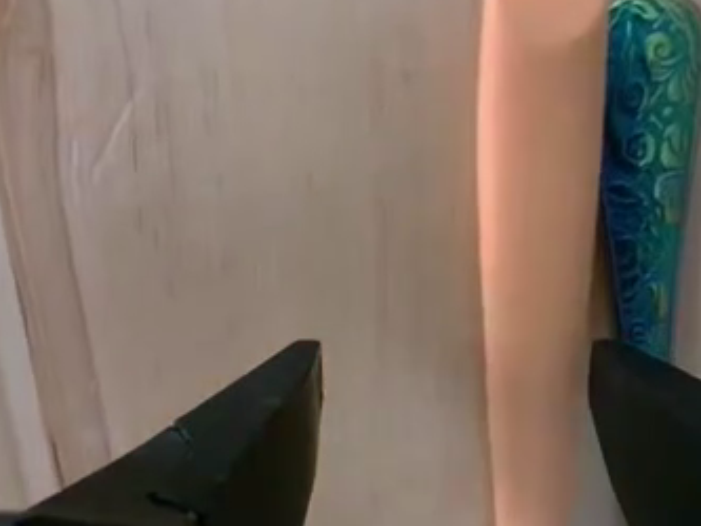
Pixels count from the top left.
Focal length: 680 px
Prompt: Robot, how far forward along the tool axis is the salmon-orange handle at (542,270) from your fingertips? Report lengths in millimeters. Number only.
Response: 7

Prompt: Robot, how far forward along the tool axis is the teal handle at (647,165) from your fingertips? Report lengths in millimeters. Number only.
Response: 13

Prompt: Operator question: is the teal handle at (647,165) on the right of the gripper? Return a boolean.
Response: true

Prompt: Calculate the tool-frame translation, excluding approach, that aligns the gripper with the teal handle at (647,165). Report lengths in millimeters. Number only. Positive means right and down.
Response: (30, -31)

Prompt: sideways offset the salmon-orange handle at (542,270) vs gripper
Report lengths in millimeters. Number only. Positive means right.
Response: 13

